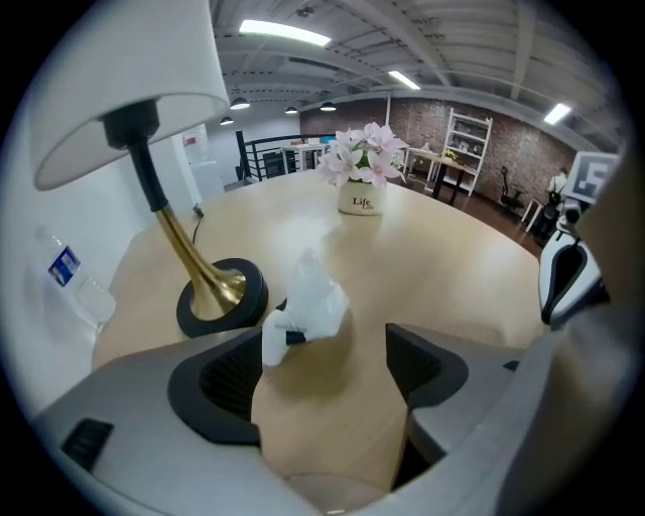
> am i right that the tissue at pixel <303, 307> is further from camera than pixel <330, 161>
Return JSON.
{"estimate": false}
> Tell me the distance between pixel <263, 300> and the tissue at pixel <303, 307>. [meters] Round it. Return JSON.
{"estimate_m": 0.08}
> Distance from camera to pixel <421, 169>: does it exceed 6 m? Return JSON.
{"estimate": false}
